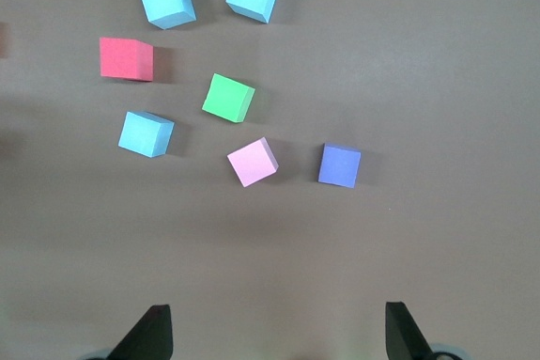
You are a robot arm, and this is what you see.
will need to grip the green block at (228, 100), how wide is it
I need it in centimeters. Approximately 6.9 centimeters.
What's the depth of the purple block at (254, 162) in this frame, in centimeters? Depth: 59.7 centimeters.
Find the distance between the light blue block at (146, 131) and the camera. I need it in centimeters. The camera is 59.6 centimeters from the light blue block at (146, 131).
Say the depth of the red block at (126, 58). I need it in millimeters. I'd estimate 572 millimeters.
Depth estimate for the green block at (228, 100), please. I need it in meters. It's 0.582 meters away.
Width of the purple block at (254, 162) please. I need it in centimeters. Just about 6.7 centimeters.
